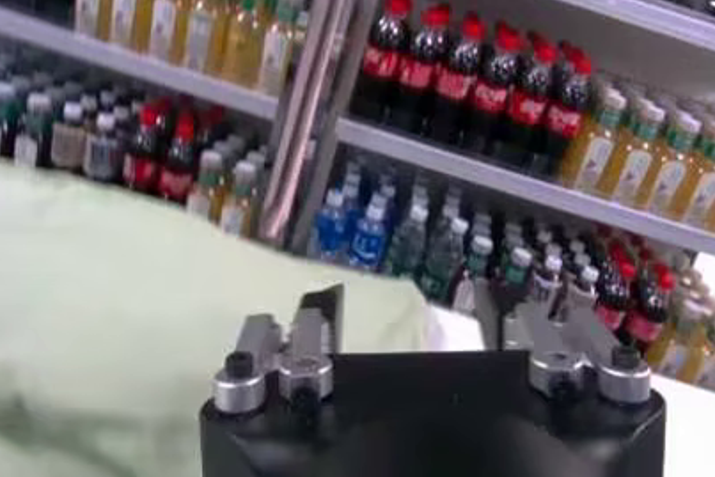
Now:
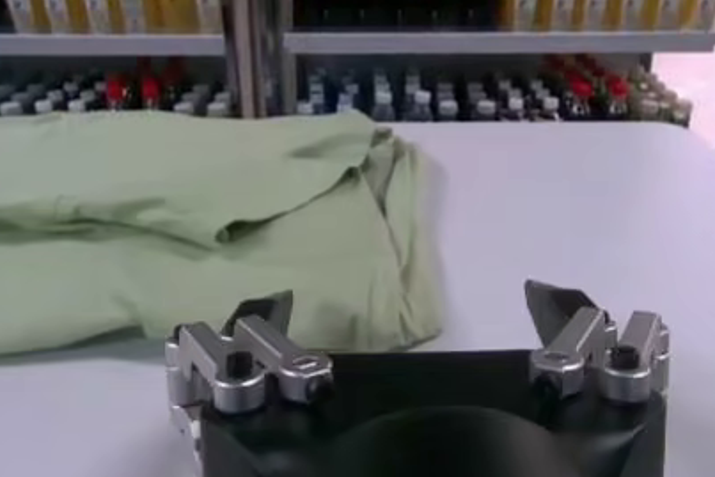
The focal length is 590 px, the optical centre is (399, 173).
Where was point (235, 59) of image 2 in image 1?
[281, 125]
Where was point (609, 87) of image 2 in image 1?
[653, 274]
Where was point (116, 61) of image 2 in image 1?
[161, 88]
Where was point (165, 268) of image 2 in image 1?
out of view
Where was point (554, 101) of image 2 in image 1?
[593, 273]
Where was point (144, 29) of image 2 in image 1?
[201, 68]
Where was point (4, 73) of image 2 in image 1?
[49, 60]
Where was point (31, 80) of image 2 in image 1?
[72, 77]
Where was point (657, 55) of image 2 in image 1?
[704, 250]
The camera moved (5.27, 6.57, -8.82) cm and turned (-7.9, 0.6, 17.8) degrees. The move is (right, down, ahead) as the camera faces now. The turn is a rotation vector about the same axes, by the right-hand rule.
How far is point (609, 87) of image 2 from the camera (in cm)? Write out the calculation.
In image 1: (653, 274)
Lens distortion: small
With the camera's turn undone = (653, 274) rotated by (7.9, -0.6, -17.8) degrees = (651, 112)
Disparity in x = 651 - 609 = 42 px
Pixels from centre = 651 - 399 = 252 px
Depth = (focal length * move right - pixels from centre * move ahead) / disparity = (590 * 5.27 - 252 * (-8.82)) / 42 = (3109.3 - (-2222.64)) / 42 = 5331.94 / 42 = 127.0 cm
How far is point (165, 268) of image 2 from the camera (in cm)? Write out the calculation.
In image 1: out of view, so can't triangulate
Depth by eye ≈ 29.4 cm
